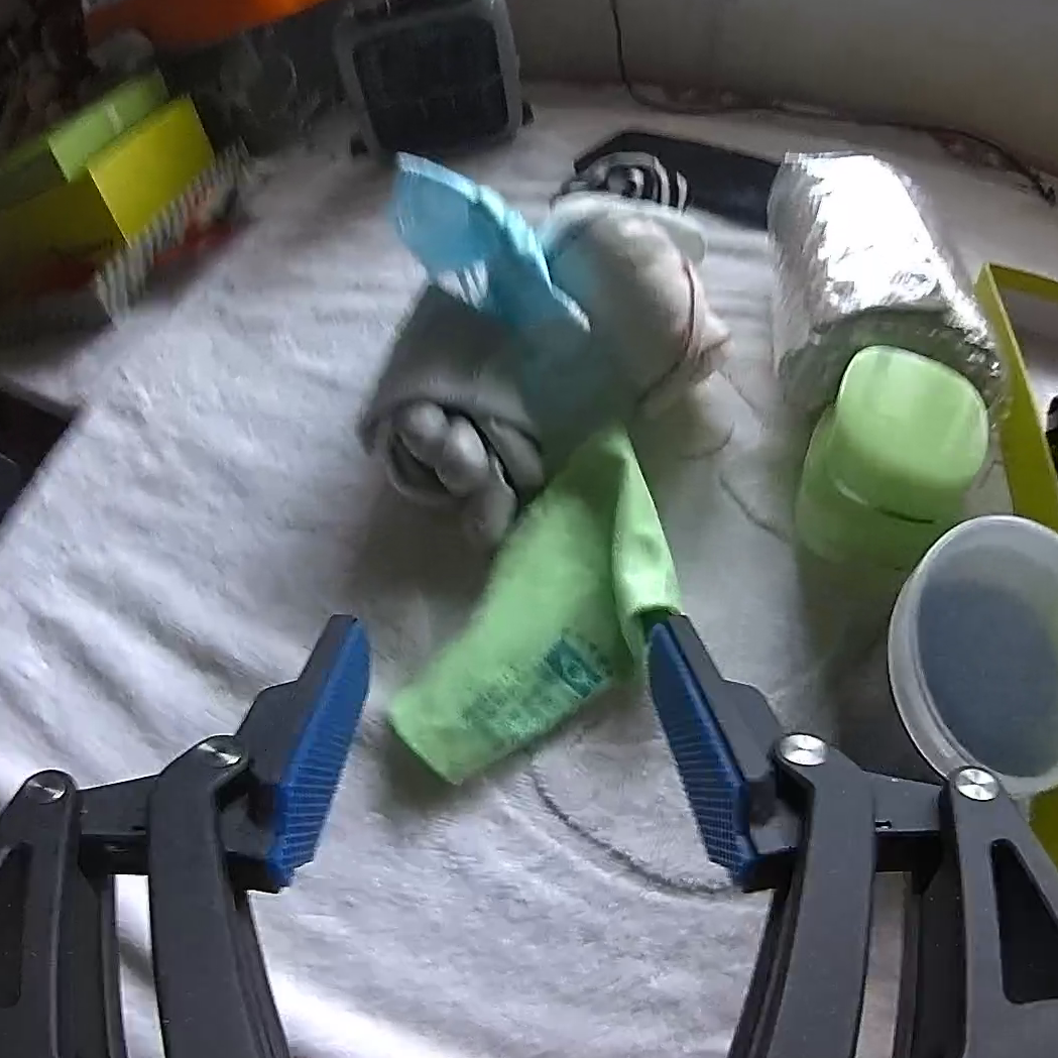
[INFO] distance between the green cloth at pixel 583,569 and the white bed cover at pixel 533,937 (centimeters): 11
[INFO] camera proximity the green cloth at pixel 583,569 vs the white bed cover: white bed cover
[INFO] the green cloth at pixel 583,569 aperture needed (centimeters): 5
